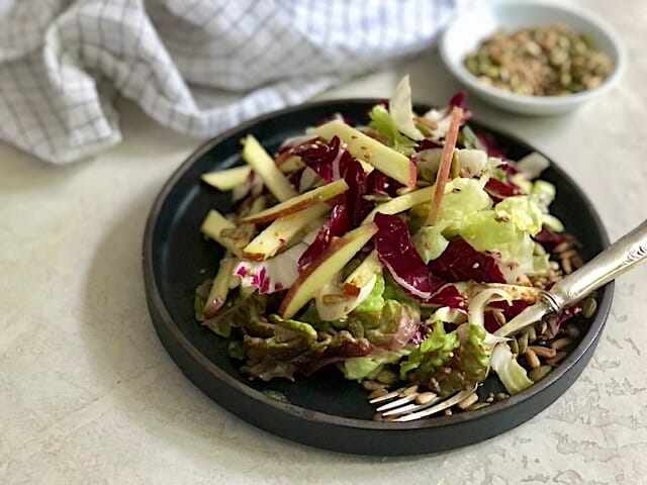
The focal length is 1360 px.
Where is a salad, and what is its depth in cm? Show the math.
Pixel: (386, 256)
Endpoints: (201, 228), (580, 262)
Apparent size = √((580 − 201)² + (262 − 228)²) = 381 px
Actual size ≈ 18.8 cm
Depth = focal length × actual size / apparent size = 1360 × 18.8 / 381 = 67.1 cm
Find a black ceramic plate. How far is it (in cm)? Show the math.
Pixel: (326, 391)
Endpoints: (144, 254), (564, 387)
Apparent size = √((564 − 144)² + (387 − 254)²) = 441 px
Actual size ≈ 21.4 cm
Depth = focal length × actual size / apparent size = 1360 × 21.4 / 441 = 66.0 cm
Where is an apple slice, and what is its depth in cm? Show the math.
Pixel: (445, 164)
Endpoints: (431, 224), (458, 107)
Apparent size = √((458 − 431)² + (224 − 107)²) = 120 px
Actual size ≈ 5.9 cm
Depth = focal length × actual size / apparent size = 1360 × 5.9 / 120 = 66.9 cm
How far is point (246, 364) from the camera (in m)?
0.662
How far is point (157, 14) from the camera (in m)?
0.841
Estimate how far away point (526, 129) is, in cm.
85.1
